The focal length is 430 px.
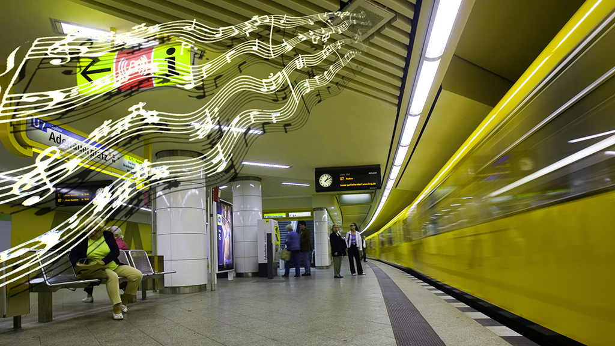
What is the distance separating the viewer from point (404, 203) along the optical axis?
27.2 meters

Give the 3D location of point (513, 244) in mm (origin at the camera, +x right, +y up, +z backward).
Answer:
(1946, -679, -4031)

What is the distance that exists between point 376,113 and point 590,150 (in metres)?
5.70

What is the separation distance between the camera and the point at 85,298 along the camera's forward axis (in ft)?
29.2

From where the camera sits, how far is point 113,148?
7773 mm

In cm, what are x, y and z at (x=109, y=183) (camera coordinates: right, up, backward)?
(-546, -29, -1172)

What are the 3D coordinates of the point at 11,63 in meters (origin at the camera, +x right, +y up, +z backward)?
(-3.83, 1.41, -5.51)

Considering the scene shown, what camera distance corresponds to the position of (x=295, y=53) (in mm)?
5656

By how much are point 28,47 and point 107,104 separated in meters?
1.50

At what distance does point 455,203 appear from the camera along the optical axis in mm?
6574

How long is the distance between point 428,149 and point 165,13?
8.91m

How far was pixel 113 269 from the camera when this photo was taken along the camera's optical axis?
6141 millimetres

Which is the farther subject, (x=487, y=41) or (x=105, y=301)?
(x=105, y=301)

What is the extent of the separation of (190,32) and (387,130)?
5.61 m

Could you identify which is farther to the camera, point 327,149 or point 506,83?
point 327,149

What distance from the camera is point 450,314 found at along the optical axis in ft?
15.5

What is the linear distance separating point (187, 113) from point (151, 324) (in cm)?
394

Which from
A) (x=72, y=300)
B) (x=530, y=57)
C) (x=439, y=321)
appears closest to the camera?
(x=439, y=321)

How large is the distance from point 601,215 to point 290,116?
21.1 feet

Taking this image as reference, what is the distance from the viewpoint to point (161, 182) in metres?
10.4

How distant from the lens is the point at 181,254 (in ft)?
31.4

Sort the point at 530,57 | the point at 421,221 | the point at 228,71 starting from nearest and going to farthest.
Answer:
the point at 228,71 < the point at 530,57 < the point at 421,221

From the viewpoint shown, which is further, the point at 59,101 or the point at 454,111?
the point at 454,111
